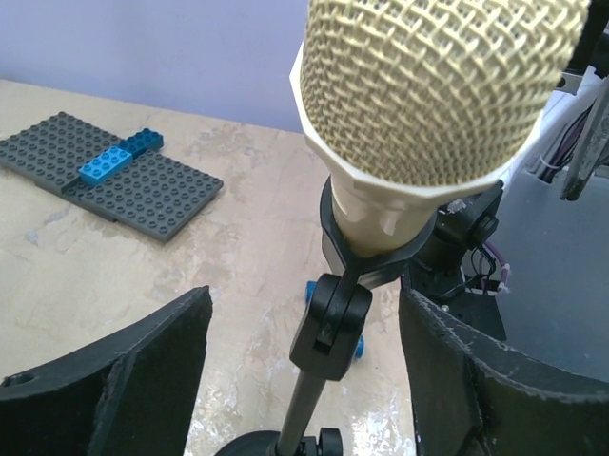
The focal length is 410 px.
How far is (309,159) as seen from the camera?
2.257ft

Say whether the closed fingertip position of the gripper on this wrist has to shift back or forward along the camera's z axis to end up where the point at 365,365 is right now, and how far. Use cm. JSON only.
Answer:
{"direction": "forward", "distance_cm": 28.9}

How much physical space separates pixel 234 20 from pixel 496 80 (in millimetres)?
664

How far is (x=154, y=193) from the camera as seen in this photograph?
0.548m

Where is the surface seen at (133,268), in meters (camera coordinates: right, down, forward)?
(-0.198, 0.047, 0.486)

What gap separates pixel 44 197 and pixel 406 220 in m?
0.567

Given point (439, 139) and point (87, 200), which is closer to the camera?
point (439, 139)

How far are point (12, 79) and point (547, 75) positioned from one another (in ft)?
3.015

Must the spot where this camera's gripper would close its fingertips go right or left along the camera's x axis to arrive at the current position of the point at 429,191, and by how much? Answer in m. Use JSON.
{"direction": "right", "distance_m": 0.025}

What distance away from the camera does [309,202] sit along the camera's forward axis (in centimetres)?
61.0

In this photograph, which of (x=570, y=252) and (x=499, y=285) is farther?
(x=570, y=252)

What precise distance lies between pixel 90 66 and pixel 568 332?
0.844 m

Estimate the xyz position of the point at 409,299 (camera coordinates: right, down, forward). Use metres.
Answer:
(0.034, 0.023, 0.130)

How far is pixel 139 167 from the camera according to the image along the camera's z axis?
1.897 ft

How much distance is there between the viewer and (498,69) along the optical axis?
0.063 meters

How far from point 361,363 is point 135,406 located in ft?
1.244

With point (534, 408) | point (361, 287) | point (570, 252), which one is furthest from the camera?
point (570, 252)

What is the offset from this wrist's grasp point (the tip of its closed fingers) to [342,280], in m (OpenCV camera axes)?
(0.012, -0.009, -0.016)

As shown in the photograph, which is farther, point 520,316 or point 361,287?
point 520,316

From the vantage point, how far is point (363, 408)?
1.324ft

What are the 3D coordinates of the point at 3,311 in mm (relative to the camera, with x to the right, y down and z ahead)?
(-305, 85, 427)

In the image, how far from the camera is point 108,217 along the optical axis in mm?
524

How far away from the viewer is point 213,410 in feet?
1.263

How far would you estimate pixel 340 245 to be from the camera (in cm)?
13.4

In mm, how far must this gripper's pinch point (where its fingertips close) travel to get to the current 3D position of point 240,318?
326

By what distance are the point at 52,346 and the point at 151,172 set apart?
258mm

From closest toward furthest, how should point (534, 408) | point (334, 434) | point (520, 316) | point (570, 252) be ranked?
1. point (534, 408)
2. point (334, 434)
3. point (520, 316)
4. point (570, 252)
